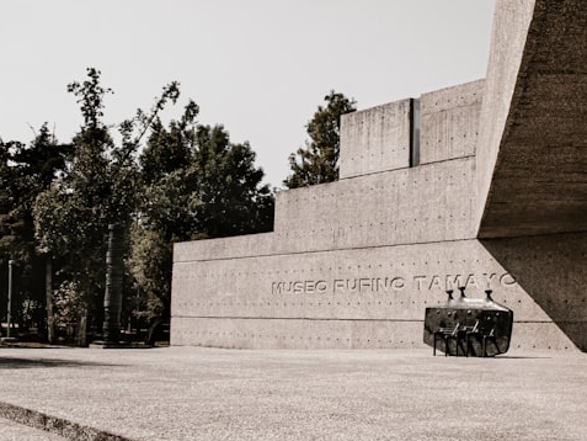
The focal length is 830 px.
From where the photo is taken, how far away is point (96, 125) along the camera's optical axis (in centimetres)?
2870

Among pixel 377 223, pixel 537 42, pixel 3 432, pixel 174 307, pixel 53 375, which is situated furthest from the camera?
pixel 174 307

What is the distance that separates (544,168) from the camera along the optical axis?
33.0 feet

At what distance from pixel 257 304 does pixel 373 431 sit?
70.1ft

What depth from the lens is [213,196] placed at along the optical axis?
48086 mm

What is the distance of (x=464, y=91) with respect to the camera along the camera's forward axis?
817 inches

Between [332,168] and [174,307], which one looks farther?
[332,168]

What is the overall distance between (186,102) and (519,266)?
35.7 meters

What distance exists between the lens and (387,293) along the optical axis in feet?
72.5

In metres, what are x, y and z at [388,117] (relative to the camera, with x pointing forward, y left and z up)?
(23.13, -2.67, 2.88)

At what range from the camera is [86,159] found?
1141 inches

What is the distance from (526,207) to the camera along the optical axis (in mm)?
13646

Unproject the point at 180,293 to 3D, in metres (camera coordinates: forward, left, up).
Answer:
(31.23, 4.08, -2.66)

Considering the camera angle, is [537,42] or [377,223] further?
[377,223]

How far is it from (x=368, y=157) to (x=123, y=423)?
18.3m

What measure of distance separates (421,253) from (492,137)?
1182 cm

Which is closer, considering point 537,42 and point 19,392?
point 537,42

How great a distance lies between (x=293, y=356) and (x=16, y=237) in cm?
3245

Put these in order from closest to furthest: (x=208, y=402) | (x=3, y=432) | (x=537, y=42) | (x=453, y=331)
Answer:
(x=537, y=42) → (x=3, y=432) → (x=208, y=402) → (x=453, y=331)

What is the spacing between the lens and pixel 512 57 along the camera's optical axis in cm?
616

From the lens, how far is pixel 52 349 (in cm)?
2492

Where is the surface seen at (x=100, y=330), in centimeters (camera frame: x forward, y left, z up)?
(4662, 1031, -591)

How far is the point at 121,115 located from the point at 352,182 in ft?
30.2
